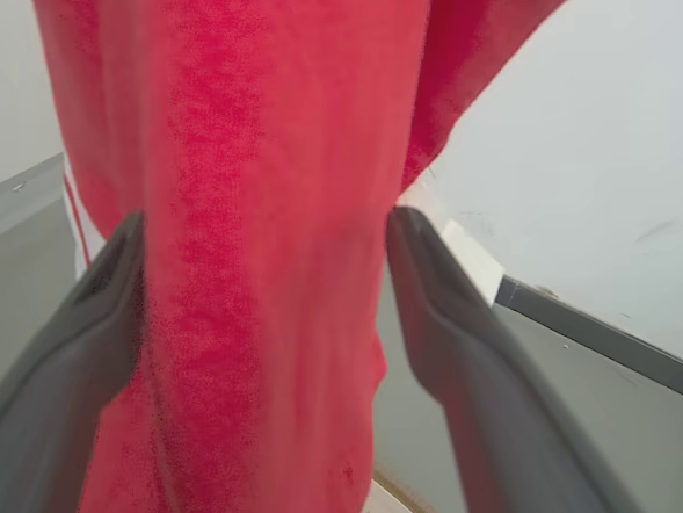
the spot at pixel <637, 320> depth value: 75.4 cm
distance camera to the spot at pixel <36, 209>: 78.5 cm
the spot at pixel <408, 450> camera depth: 64.4 cm
